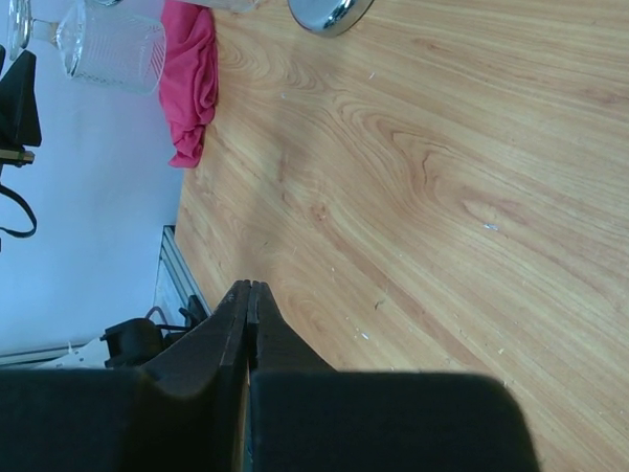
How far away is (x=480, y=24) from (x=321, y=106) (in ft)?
0.570

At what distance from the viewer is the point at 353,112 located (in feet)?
1.307

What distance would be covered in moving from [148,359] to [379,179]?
412 mm

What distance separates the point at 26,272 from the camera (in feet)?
2.590

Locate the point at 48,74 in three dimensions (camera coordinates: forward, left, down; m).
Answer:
(0.651, 0.411, -0.250)

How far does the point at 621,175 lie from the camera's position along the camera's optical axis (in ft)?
0.763

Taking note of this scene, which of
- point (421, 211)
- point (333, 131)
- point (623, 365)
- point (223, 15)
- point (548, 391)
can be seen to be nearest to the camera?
point (623, 365)

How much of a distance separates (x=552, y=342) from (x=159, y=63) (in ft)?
1.174

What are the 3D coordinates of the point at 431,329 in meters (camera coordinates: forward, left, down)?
(0.333, -0.083, 0.067)

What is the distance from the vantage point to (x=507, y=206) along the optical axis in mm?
283

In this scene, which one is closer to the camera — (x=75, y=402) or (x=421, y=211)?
(x=75, y=402)

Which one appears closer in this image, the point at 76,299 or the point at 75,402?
the point at 75,402

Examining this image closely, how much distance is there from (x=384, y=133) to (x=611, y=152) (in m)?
0.164

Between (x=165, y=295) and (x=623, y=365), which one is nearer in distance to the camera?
(x=623, y=365)

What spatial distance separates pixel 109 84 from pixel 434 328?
0.328 meters

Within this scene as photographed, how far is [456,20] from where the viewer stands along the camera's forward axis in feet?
1.008

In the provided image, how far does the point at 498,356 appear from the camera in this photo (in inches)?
11.43

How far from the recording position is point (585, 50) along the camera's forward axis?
0.244m

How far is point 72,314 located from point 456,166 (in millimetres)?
851

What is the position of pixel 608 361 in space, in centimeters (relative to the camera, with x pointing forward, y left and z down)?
(24.0, -14.6, 6.3)

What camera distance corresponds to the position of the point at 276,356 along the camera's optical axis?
8.2cm

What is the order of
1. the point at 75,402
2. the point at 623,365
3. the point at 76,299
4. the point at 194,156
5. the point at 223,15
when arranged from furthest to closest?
1. the point at 76,299
2. the point at 194,156
3. the point at 223,15
4. the point at 623,365
5. the point at 75,402

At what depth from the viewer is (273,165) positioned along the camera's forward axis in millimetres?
517
